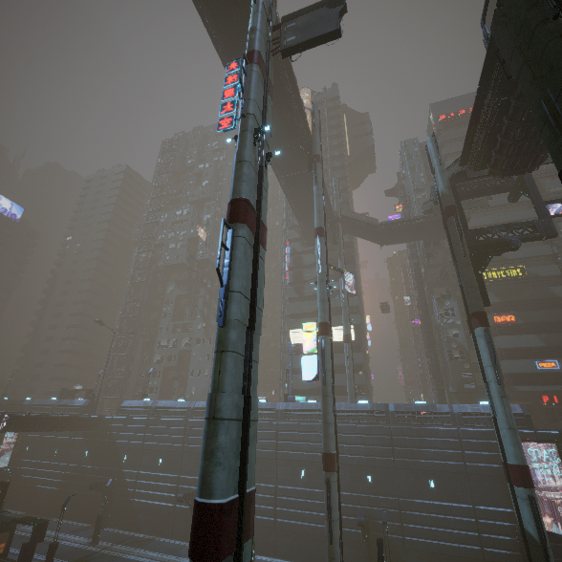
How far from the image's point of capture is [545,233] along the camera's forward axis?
23.0m

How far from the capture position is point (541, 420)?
37.5 m

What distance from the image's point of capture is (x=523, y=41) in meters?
10.8

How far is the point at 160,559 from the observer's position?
93.1ft

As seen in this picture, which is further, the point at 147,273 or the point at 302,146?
the point at 147,273

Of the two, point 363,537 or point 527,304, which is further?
point 527,304

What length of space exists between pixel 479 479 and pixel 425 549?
7519 millimetres

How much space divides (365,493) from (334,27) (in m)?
36.8

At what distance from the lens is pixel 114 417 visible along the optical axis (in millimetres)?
41520

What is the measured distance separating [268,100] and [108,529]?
1855 inches

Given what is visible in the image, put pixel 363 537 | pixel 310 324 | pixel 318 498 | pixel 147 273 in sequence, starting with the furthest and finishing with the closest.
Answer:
pixel 147 273
pixel 318 498
pixel 363 537
pixel 310 324

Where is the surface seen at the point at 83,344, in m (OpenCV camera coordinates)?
(-47.41, 15.16, 71.96)

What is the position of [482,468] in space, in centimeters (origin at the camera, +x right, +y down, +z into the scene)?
(1771, 1657, 2770)

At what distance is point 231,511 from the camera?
7476 mm

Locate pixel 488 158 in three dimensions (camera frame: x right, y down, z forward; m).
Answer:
(14.49, -8.61, 21.78)

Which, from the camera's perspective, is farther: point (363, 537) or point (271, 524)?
point (271, 524)

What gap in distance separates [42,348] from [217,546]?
282ft

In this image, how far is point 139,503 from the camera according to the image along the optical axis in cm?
3576

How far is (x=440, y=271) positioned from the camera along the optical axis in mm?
46861

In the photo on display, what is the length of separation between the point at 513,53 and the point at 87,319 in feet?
281

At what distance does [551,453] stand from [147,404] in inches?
1722

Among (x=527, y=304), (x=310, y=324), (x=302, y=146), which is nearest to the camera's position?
(x=310, y=324)

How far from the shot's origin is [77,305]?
73.6m
